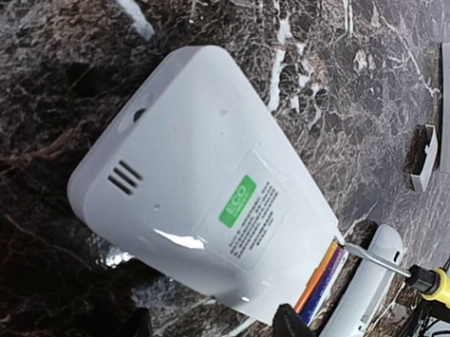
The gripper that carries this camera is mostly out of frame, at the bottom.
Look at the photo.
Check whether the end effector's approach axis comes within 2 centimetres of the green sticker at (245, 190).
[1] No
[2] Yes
1
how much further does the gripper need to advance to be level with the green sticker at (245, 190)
0.016 metres.
